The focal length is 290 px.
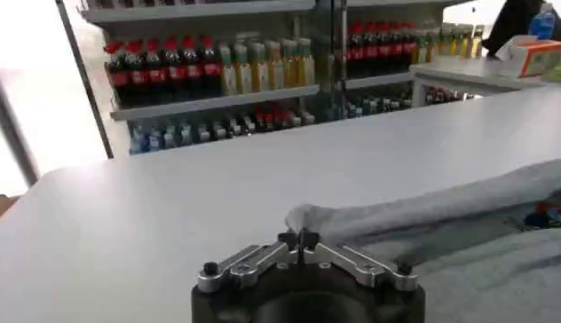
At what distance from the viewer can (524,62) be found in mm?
904

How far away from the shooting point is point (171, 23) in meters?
1.383

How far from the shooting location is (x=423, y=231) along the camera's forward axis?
273 mm

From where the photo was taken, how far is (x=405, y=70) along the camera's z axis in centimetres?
148.9

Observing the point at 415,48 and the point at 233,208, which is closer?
the point at 233,208

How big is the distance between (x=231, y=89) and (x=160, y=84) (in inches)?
11.22

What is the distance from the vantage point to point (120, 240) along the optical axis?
29.5 cm

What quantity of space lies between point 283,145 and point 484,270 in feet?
1.108

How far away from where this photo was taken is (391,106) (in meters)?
1.525

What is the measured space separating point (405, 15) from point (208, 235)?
1.902m

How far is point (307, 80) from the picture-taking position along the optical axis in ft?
4.413

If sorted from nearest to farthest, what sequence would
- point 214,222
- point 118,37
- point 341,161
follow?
point 214,222, point 341,161, point 118,37

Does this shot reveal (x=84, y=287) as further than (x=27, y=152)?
No

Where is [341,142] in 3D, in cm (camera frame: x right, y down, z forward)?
(10.4, -3.3, 50.3)

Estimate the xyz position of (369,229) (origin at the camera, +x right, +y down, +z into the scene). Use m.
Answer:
(0.079, 0.060, 0.259)

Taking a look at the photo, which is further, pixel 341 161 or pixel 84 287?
pixel 341 161

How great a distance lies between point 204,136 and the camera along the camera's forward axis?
4.265 ft

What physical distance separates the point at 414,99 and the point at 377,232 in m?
1.266

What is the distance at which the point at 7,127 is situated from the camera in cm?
157.5

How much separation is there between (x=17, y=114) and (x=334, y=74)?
1.707 meters

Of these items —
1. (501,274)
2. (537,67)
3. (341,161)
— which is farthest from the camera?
(537,67)

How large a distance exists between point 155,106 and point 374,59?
1.027 metres

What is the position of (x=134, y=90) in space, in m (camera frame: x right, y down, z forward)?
(-0.582, -0.285, 1.166)
